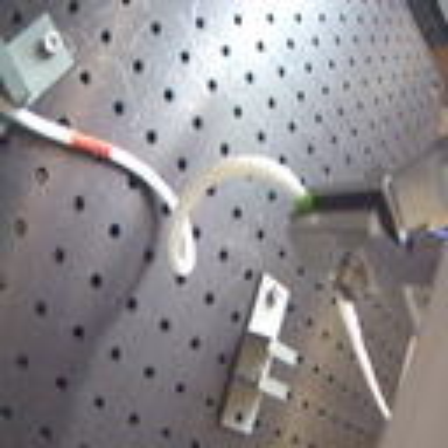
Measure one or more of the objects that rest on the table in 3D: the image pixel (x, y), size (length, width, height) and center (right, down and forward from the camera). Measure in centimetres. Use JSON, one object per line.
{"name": "metal bracket", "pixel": [260, 344], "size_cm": [8.9, 3.5, 2.9], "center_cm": [3.1, 7.4, 25.5]}

